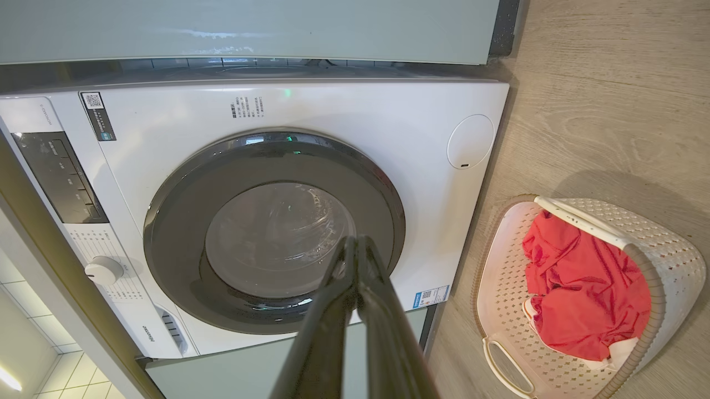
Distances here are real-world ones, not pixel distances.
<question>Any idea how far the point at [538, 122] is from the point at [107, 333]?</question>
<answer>The 3D distance between the point at [538, 122] and the point at [107, 333] comes to 37.5 in.</answer>
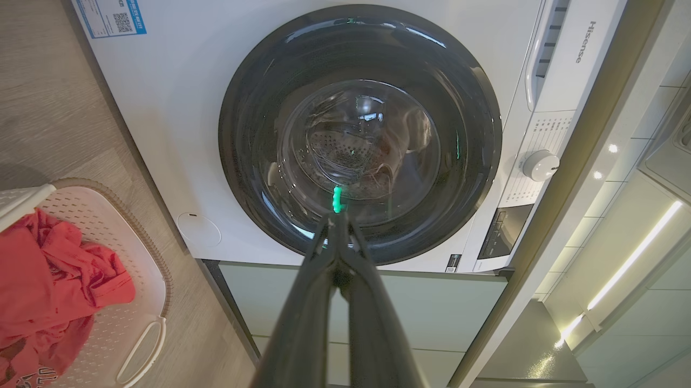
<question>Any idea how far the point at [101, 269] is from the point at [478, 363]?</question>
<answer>The 3D distance between the point at [101, 269] and the point at [478, 363] comes to 40.6 in.</answer>
